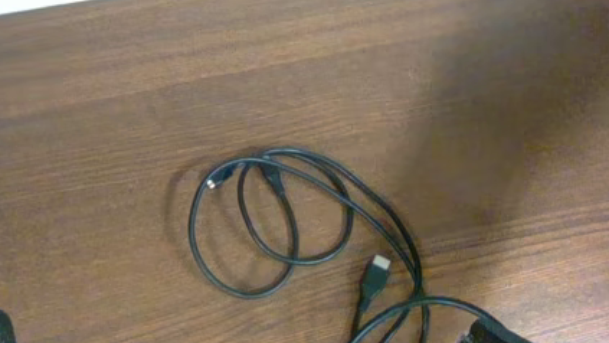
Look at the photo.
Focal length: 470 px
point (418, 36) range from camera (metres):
0.587
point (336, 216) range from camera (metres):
0.465
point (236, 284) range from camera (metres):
0.421
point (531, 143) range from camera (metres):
0.539
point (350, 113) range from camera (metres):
0.523
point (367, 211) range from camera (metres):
0.473
